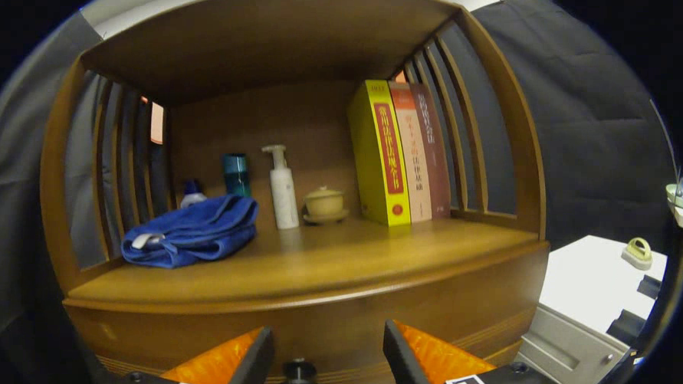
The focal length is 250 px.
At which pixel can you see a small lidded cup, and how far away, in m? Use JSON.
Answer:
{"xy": [323, 203], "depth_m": 0.502}

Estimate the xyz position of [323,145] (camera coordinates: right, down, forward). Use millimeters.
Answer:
(-40, -128, 584)

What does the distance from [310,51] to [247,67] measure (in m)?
0.13

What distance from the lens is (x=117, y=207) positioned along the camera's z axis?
0.30 metres

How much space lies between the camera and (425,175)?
0.43m

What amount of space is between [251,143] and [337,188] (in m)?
0.24

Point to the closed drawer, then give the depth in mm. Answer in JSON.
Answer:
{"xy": [333, 328], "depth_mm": 160}

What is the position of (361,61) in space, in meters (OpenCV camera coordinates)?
(0.049, -0.338, 0.490)

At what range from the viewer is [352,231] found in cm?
39.2

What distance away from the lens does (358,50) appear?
1.435ft

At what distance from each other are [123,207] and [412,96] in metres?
0.58

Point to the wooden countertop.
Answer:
[317,263]

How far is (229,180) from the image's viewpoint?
20.00 inches

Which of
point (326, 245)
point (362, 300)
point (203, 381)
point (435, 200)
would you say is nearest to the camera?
point (203, 381)

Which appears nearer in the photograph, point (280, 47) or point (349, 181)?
point (280, 47)

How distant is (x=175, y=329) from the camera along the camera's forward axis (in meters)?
0.14

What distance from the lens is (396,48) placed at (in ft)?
1.41

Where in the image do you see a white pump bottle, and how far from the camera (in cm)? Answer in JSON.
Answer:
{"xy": [284, 188], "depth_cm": 52.7}

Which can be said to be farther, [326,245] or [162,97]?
[162,97]

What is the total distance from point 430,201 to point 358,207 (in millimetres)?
197

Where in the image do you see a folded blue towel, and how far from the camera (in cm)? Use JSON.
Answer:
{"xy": [193, 233], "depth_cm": 28.7}

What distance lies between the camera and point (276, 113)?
0.57m
